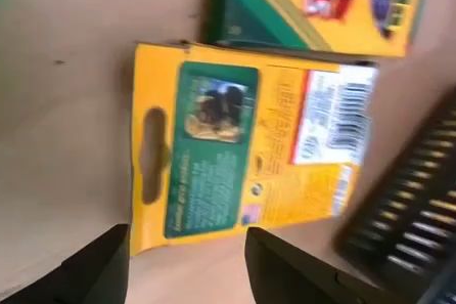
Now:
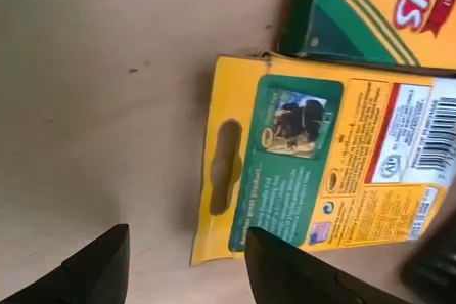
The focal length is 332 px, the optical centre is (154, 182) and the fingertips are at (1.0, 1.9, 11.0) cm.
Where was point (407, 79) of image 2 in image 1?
[316, 66]
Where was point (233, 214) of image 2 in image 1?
[165, 201]
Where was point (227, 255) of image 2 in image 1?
[163, 242]
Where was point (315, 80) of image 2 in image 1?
[232, 67]
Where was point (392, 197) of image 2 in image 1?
[313, 176]
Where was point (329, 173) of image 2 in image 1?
[254, 156]
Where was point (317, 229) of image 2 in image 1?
[248, 211]
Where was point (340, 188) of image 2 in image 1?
[266, 170]
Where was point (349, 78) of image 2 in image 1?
[264, 65]
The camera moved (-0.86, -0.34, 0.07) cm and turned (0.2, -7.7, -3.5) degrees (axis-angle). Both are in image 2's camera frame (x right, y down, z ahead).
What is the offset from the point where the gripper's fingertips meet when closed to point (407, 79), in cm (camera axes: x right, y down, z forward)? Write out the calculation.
Match in image 1: (316, 66)
Lens distortion: small
With the camera's turn undone = (316, 66) rotated by (-0.2, 7.7, 3.5) degrees = (383, 70)
Parallax in x = 383 − 407 = -24 px
Pixels from centre = 383 − 154 = 229 px
Depth = (focal length × move right − pixels from centre × move ahead) / parallax = (332 × (-0.86) − 229 × 0.07) / (-24) = (-285.52 − 16.03) / (-24) = -301.55 / (-24) = 12.6 cm
Right of the camera = (x − centre x) × depth / focal length = (407 − 154) × 12.6 / 332 = 9.6 cm
Down from the camera = (y − centre y) × depth / focal length = (79 − 182) × 12.6 / 332 = -3.9 cm
Offset = (right, down, depth) − fingertips = (9.6, -3.9, 12.6) − (1.0, 1.9, 11.0) = (8.6, -5.8, 1.6) cm
Between the fingers? no
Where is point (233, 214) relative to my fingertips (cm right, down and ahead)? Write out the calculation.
Match in image 1: (165, 201)
Lens distortion: small
With the camera's turn undone = (165, 201) rotated by (-0.2, 7.7, 3.5) degrees = (209, 204)
Parallax in x = 209 − 233 = -24 px
Pixels from centre = 209 − 154 = 55 px
Depth = (focal length × move right − pixels from centre × move ahead) / parallax = (332 × (-0.86) − 55 × 0.07) / (-24) = (-285.52 − 3.85) / (-24) = -289.37 / (-24) = 12.1 cm
Right of the camera = (x − centre x) × depth / focal length = (233 − 154) × 12.1 / 332 = 2.9 cm
Down from the camera = (y − centre y) × depth / focal length = (214 − 182) × 12.1 / 332 = 1.2 cm
Offset = (right, down, depth) − fingertips = (2.9, 1.2, 12.1) − (1.0, 1.9, 11.0) = (1.9, -0.7, 1.1) cm
Between the fingers? maybe
